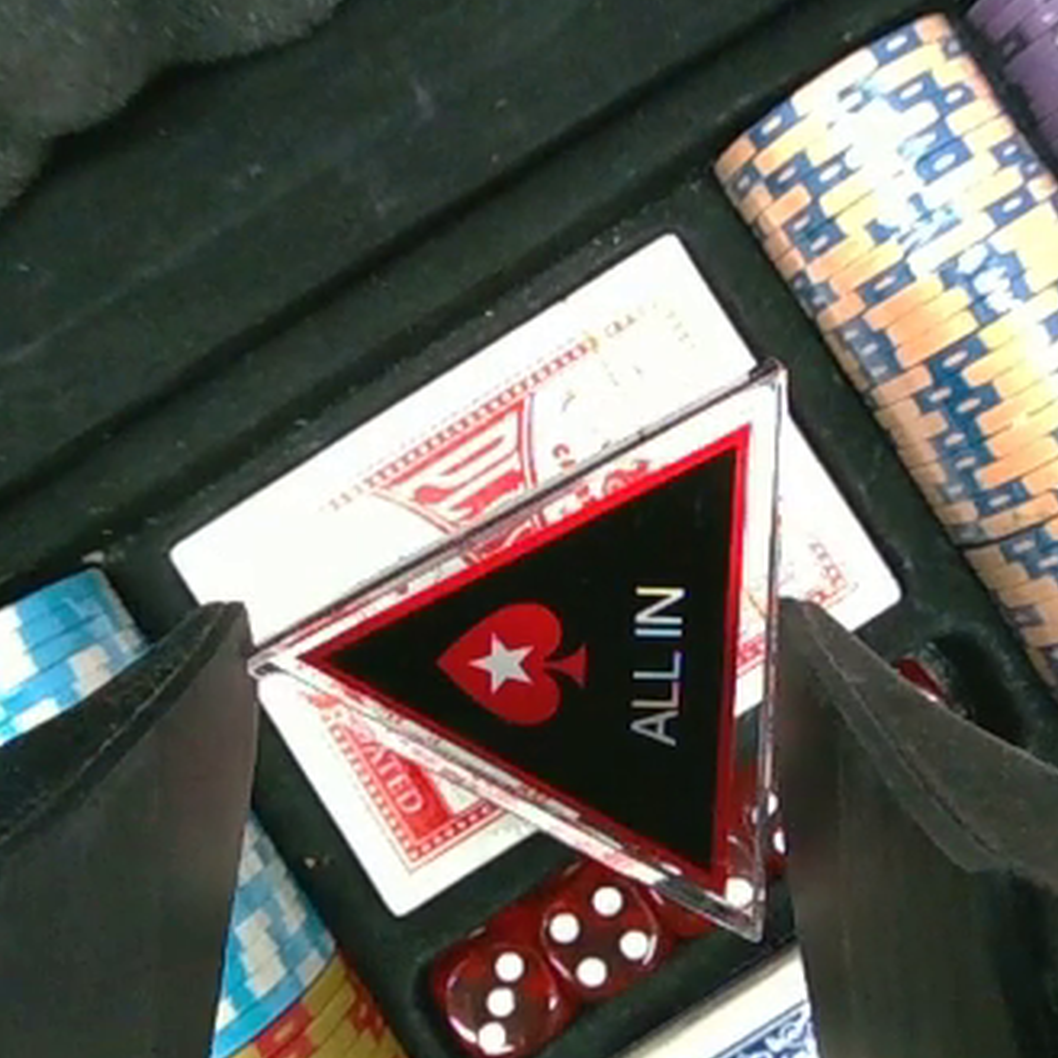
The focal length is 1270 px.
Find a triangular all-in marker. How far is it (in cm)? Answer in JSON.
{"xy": [574, 654], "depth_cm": 14.7}
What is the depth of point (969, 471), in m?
0.18
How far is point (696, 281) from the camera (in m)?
0.19
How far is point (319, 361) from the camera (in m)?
0.18
